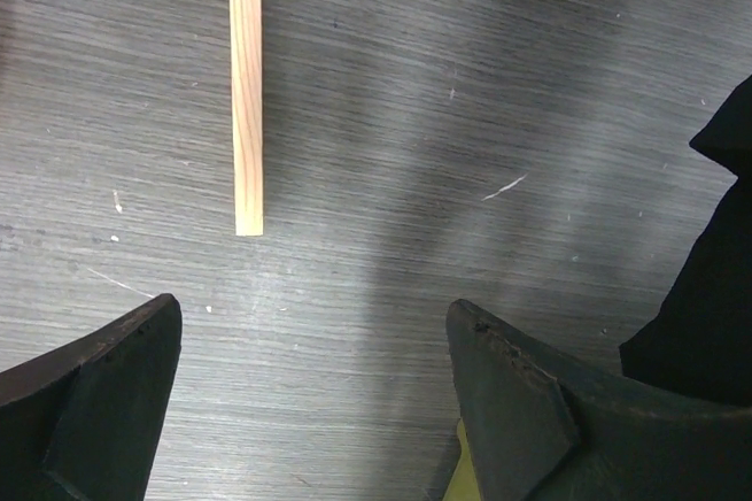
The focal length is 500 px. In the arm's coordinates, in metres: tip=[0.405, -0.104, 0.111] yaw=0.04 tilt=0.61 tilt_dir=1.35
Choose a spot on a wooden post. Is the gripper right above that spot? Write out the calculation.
Wooden post: pixel (250, 144)
Spot straight below the gripper: (280, 212)
Gap right in the picture ≈ -0.014 m
Gap up in the picture ≈ 0.035 m
Picture right, in the arm's axes = (cos(yaw), sin(yaw)) = (cos(0.04), sin(0.04)) = (0.999, 0.040)
Picture up, in the arm's axes = (-sin(yaw), cos(yaw)) = (-0.040, 0.999)
Move = gap right × picture right + gap up × picture up = -0.014 × (0.999, 0.040) + 0.035 × (-0.040, 0.999) = (-0.015, 0.034) m
New position = tip + move = (0.405, -0.104) + (-0.015, 0.034) = (0.390, -0.070) m
Distance to move = √((-0.015)² + 0.034²) = 0.037 m
Lined up (within 0.02 m)? 0.037 ≥ 0.02, so no
